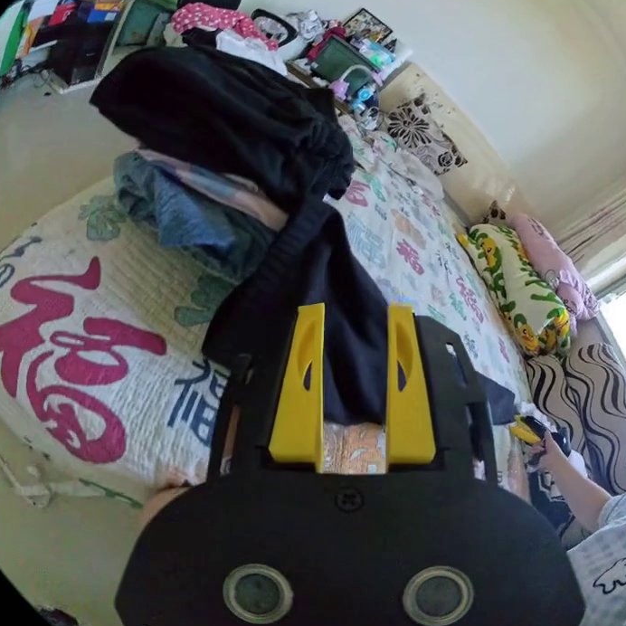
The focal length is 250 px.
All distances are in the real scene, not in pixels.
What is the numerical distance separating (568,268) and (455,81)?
1482 millimetres

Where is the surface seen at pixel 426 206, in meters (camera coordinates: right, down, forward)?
(0.569, -0.547, 1.139)

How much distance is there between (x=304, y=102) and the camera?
0.612 ft

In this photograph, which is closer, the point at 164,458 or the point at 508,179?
the point at 164,458

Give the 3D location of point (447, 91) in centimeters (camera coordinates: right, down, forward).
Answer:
(86.8, -155.4, 117.6)

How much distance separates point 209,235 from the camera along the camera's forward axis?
0.197 metres

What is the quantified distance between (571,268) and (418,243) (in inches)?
40.49

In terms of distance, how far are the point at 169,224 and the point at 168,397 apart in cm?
14.9

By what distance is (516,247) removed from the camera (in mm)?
1121

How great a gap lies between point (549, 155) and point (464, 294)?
1.743 metres

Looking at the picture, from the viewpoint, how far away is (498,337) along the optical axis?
0.875 metres

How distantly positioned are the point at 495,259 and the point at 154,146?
1501mm

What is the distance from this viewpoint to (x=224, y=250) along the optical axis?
8.29 inches

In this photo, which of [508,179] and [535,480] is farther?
[508,179]

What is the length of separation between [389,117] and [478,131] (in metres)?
0.711

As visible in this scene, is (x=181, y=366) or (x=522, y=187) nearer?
(x=181, y=366)

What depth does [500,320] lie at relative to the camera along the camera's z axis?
3.457 feet

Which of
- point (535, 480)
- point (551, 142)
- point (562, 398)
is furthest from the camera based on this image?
point (551, 142)

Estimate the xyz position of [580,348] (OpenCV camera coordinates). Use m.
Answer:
(1.359, 0.213, 0.823)

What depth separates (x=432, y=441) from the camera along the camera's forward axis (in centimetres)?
6.0

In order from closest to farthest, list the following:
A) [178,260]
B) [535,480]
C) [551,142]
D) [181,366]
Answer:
[181,366] < [178,260] < [535,480] < [551,142]

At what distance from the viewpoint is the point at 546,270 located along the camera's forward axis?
3.126 ft

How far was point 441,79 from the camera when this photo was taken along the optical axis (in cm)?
113.7
